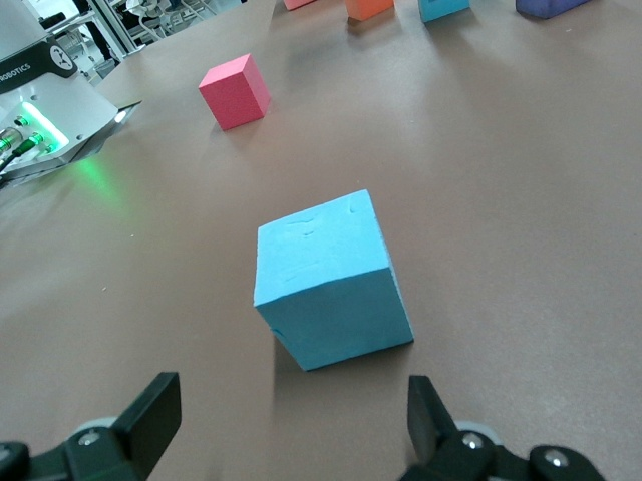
Operator: Do I correct left or right to get aligned with the red foam cube at column 233, row 89?
Robot: Left, no doubt.
Operator: Determine, in the wrist camera frame, whether the TCP must shift up or down to point straight at the red foam cube at column 233, row 89.
Robot: Shift up.
Operator: In the approach direction, what's the distance between the fingertips and the red foam cube at column 233, row 89? Give it in cm. Roughly is fine.
Robot: 31 cm along the approach axis.
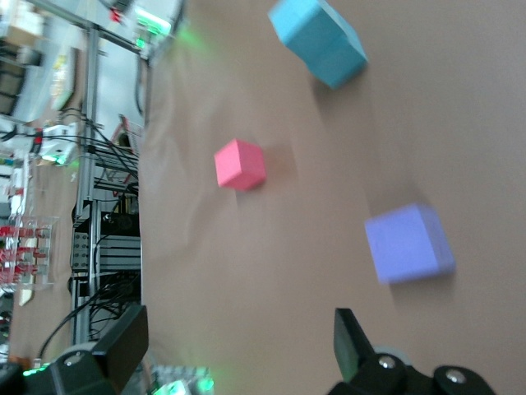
Operator: Do I correct left or right to get aligned with the purple-indigo foam cube at column 408, row 242?
Robot: Right, no doubt.
Operator: Determine, in the wrist camera frame, whether the TCP must shift up or down to point straight at the red foam cube at column 240, row 164.
Robot: Shift up.
Operator: In the approach direction, what's the distance between the fingertips and the red foam cube at column 240, row 164? Give it in cm. Roughly is fine.
Robot: 34 cm along the approach axis.
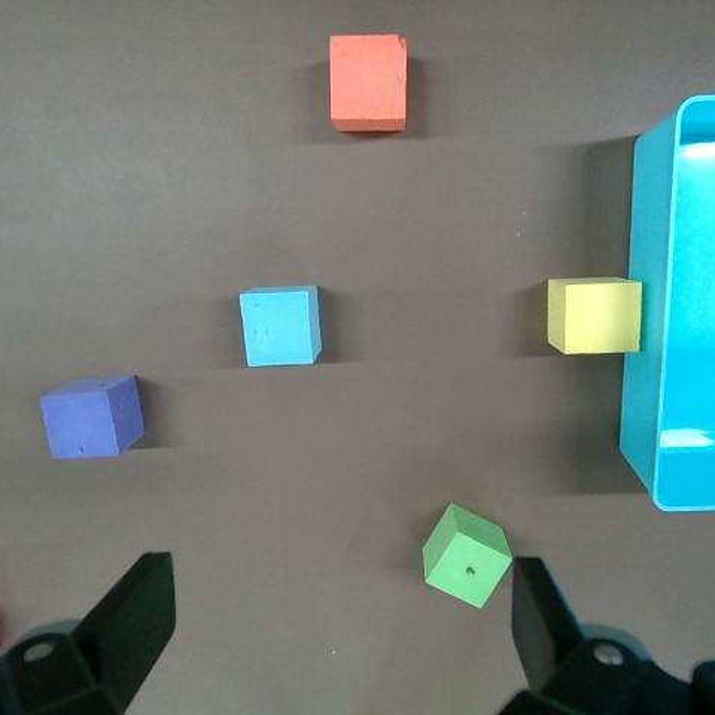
Operator: Do I correct left or right to get aligned with the green cube at column 466, row 557?
Robot: Right, no doubt.
Operator: Determine, in the wrist camera frame, whether the TCP must shift up or down to point straight at the orange foam cube at column 368, row 63.
Robot: Shift up.
Operator: In the approach direction, what's the distance between the fingertips and the purple-indigo foam cube at column 93, row 416? Give it in cm. Roughly is fine.
Robot: 34 cm along the approach axis.
